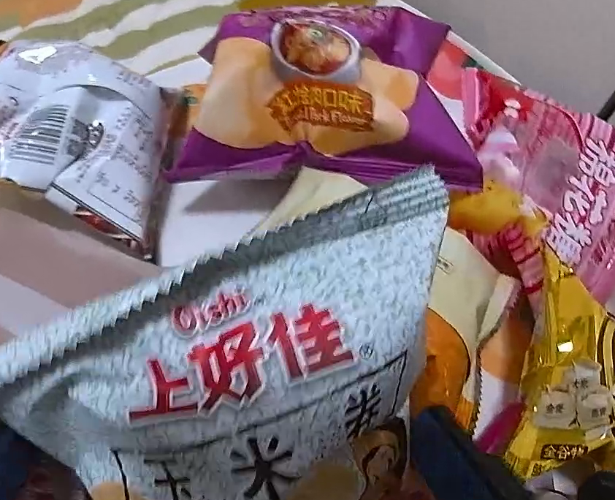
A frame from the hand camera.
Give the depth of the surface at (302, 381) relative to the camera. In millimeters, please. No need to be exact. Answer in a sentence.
That's 77 mm.
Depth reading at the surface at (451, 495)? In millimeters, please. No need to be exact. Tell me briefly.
Estimated at 84 mm.
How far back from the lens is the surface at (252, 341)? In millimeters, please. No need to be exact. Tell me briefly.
Estimated at 76 mm.
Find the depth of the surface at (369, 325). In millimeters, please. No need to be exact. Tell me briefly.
Somewhere near 81 mm.
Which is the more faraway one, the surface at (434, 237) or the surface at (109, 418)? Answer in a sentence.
The surface at (434, 237) is further away.
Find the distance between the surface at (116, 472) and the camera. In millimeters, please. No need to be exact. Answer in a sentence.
Its depth is about 74 mm.
